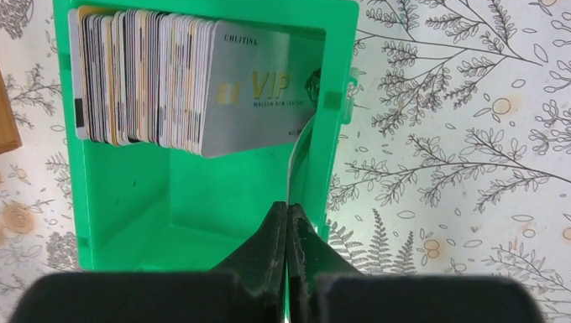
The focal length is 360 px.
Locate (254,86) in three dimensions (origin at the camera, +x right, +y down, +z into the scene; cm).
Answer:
(-1.4, -3.3, 16.0)

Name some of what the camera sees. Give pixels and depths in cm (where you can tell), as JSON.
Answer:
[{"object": "green bin", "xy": [182, 212], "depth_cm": 24.6}, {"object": "single card", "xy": [291, 169]}, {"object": "credit cards", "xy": [141, 79], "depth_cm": 14.7}]

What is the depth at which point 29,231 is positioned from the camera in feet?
0.971

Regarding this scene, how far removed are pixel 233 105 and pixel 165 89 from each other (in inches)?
1.10

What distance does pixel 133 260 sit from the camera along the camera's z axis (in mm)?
216

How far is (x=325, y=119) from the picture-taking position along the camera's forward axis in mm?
139

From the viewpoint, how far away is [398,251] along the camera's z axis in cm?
23.5

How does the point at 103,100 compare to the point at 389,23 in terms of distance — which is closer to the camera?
the point at 103,100

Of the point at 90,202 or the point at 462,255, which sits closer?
the point at 90,202

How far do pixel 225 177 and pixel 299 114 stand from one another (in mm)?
73

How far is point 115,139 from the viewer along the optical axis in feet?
0.522

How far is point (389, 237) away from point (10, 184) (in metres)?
0.289

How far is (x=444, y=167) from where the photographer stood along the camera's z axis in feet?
0.694

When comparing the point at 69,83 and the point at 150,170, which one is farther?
the point at 150,170

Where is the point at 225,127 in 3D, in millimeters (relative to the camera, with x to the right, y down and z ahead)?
(-26, -14, 155)

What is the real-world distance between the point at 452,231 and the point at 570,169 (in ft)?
0.237

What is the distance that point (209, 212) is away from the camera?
24.5 cm

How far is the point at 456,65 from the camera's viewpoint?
0.193 meters
